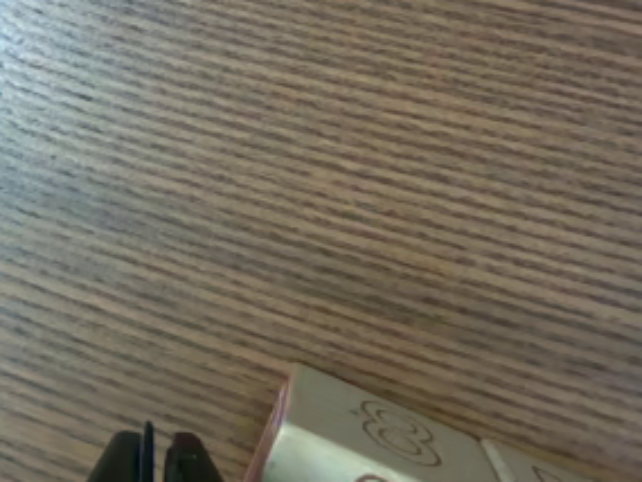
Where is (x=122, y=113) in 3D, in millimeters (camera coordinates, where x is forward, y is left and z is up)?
(120, 33, 22)

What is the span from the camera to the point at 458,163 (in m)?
0.121

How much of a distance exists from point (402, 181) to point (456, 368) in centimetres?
3.1

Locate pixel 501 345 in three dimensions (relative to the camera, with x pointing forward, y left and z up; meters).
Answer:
(0.123, -0.027, -0.016)

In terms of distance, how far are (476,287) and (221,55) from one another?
5.5 cm

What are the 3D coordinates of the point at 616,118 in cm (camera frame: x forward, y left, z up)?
(12.0, -4.3, 1.9)

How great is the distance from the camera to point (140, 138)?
0.394ft

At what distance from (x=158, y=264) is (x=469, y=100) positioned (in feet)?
0.184

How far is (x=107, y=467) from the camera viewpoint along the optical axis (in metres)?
0.078

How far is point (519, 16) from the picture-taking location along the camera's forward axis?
119mm

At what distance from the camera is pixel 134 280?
0.400 feet

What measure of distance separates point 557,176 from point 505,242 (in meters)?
0.012

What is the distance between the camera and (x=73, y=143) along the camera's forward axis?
120mm

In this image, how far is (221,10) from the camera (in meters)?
0.118

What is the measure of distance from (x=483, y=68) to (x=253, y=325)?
0.178 feet

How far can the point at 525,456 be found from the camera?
0.123m

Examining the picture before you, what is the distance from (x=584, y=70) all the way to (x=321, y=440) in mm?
69

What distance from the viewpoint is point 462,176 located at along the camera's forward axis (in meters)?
0.121
